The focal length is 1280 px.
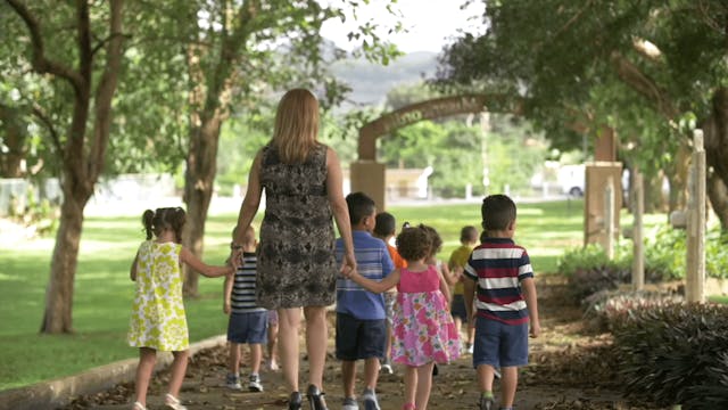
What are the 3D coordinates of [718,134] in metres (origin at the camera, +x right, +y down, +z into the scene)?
(4.92, -0.97, 17.81)

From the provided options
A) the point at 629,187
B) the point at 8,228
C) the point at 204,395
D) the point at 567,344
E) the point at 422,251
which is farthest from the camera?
the point at 629,187

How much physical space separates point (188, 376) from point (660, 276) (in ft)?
31.6

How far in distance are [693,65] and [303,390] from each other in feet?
22.0

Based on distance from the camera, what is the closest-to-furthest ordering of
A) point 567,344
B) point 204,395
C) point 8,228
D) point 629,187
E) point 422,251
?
point 422,251 → point 204,395 → point 567,344 → point 8,228 → point 629,187

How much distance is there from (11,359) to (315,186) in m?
8.61

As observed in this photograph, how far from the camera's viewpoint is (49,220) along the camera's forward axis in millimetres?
46562

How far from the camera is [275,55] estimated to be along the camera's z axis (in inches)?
872

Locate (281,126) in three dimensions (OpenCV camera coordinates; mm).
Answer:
(-472, -446, 7340)

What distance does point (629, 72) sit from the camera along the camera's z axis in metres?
19.7

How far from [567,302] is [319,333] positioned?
12822 mm

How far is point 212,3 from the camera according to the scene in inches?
758

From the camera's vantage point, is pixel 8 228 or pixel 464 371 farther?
pixel 8 228

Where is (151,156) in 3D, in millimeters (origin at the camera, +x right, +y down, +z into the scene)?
(-3813, -869, 23047)

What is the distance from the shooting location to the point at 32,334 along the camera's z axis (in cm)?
1820

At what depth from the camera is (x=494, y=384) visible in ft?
34.5

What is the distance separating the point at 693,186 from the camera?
39.3ft

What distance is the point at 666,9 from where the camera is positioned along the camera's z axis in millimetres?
15219

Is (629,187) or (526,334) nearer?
(526,334)

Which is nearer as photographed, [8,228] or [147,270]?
[147,270]

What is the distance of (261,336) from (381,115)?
39.5 ft

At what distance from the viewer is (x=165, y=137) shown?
73.8 feet

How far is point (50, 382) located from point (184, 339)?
1.48m
